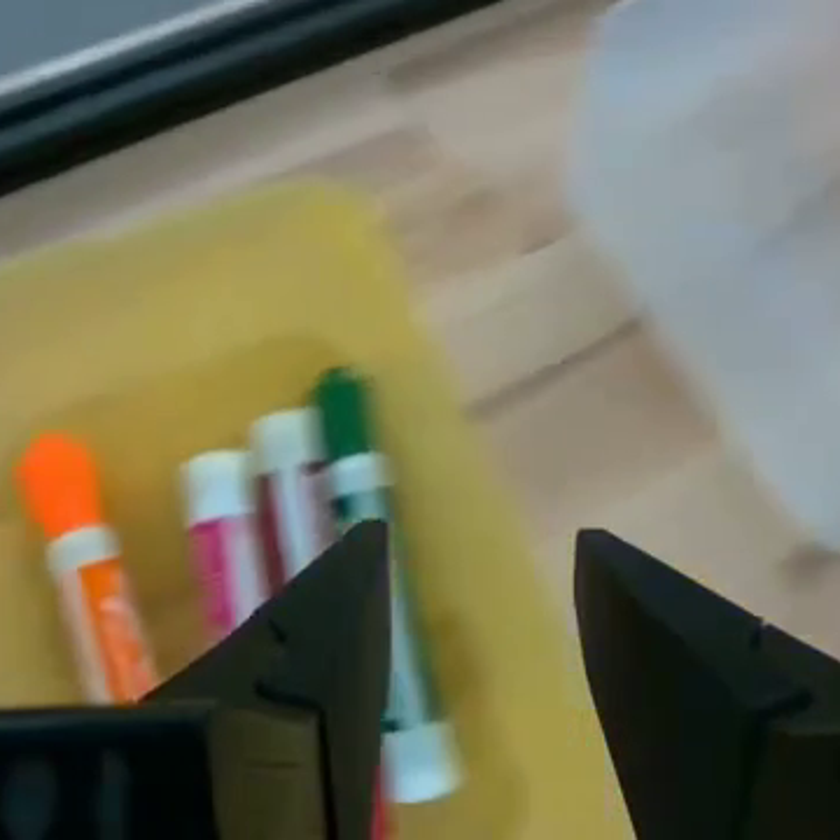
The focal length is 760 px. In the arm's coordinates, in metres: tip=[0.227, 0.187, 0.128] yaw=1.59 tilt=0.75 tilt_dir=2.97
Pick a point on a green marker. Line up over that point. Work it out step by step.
Green marker: at (421, 759)
Going straight down, the gripper lands at: (392, 642)
Gap right in the picture ≈ 0.002 m
Gap up in the picture ≈ -0.030 m
Picture right, in the arm's axes = (cos(yaw), sin(yaw)) = (cos(1.59), sin(1.59)) = (-0.019, 1.000)
Picture up, in the arm's axes = (-sin(yaw), cos(yaw)) = (-1.000, -0.019)
Move = gap right × picture right + gap up × picture up = 0.002 × (-0.019, 1.000) + (-0.030) × (-1.000, -0.019) = (0.030, 0.003) m
Target = tip + move = (0.227, 0.187) + (0.030, 0.003) = (0.257, 0.190) m
Distance to move = √(0.030² + 0.003²) = 0.030 m
Lined up already (within 0.02 m)? 0.030 ≥ 0.02, so no
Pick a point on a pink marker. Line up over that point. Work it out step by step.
Pink marker: at (218, 470)
Going straight down, the gripper lands at: (392, 642)
Gap right in the picture ≈ -0.050 m
Gap up in the picture ≈ 0.041 m
Picture right, in the arm's axes = (cos(yaw), sin(yaw)) = (cos(1.59), sin(1.59)) = (-0.019, 1.000)
Picture up, in the arm's axes = (-sin(yaw), cos(yaw)) = (-1.000, -0.019)
Move = gap right × picture right + gap up × picture up = -0.050 × (-0.019, 1.000) + 0.041 × (-1.000, -0.019) = (-0.040, -0.051) m
Target = tip + move = (0.227, 0.187) + (-0.040, -0.051) = (0.187, 0.136) m
Distance to move = √((-0.040)² + (-0.051)²) = 0.065 m
Lined up already (within 0.02 m)? 0.065 ≥ 0.02, so no
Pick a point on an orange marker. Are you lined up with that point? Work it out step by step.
Orange marker: at (57, 470)
Going straight down, the gripper lands at: (392, 642)
Gap right in the picture ≈ -0.094 m
Gap up in the picture ≈ 0.042 m
Picture right, in the arm's axes = (cos(yaw), sin(yaw)) = (cos(1.59), sin(1.59)) = (-0.019, 1.000)
Picture up, in the arm's axes = (-sin(yaw), cos(yaw)) = (-1.000, -0.019)
Move = gap right × picture right + gap up × picture up = -0.094 × (-0.019, 1.000) + 0.042 × (-1.000, -0.019) = (-0.040, -0.095) m
Target = tip + move = (0.227, 0.187) + (-0.040, -0.095) = (0.187, 0.092) m
Distance to move = √((-0.040)² + (-0.095)²) = 0.103 m
Lined up (within 0.02 m)? 0.103 ≥ 0.02, so no
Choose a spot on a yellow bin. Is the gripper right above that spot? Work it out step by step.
Yellow bin: at (134, 339)
Going straight down, the gripper lands at: (392, 642)
Gap right in the picture ≈ -0.081 m
Gap up in the picture ≈ 0.086 m
Picture right, in the arm's axes = (cos(yaw), sin(yaw)) = (cos(1.59), sin(1.59)) = (-0.019, 1.000)
Picture up, in the arm's axes = (-sin(yaw), cos(yaw)) = (-1.000, -0.019)
Move = gap right × picture right + gap up × picture up = -0.081 × (-0.019, 1.000) + 0.086 × (-1.000, -0.019) = (-0.084, -0.083) m
Target = tip + move = (0.227, 0.187) + (-0.084, -0.083) = (0.143, 0.104) m
Distance to move = √((-0.084)² + (-0.083)²) = 0.118 m
Lined up (within 0.02 m)? 0.118 ≥ 0.02, so no
